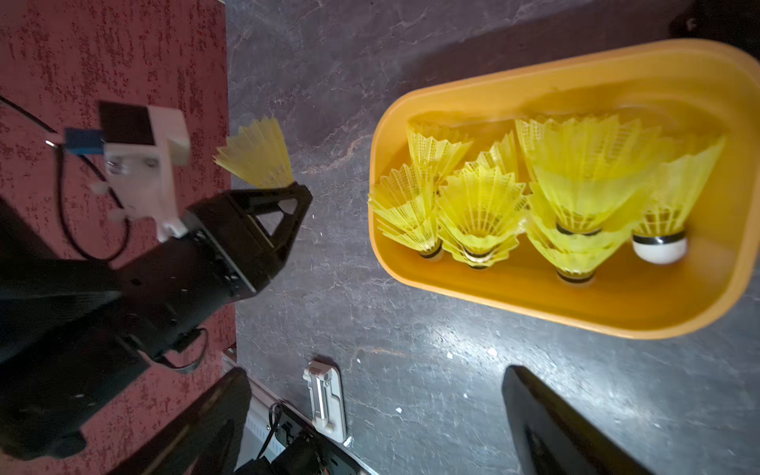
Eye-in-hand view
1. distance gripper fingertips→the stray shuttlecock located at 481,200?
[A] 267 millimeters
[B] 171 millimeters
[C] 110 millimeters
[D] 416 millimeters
[B]
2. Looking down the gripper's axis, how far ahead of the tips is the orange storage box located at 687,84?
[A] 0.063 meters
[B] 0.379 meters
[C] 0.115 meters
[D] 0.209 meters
[C]
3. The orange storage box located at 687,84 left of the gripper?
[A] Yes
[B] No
[B]
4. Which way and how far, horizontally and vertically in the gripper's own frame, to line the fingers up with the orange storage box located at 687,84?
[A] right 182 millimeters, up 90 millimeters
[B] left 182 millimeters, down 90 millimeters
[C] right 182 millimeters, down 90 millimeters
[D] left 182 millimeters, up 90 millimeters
[A]
